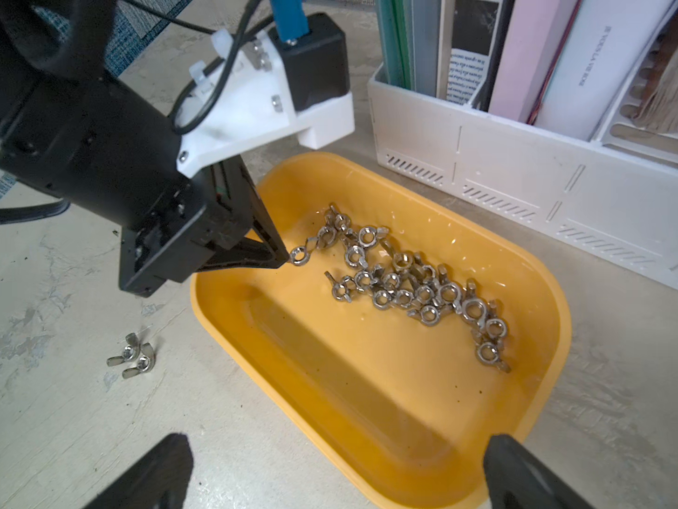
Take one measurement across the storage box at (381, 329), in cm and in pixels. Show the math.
Actual size ≈ 16.6 cm
Edges: (306, 435), (462, 217)
Size in the image = √((462 - 306)² + (435 - 217)²) = 268 px
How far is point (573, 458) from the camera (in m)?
0.206
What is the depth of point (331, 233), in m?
0.304
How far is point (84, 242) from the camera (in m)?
0.394
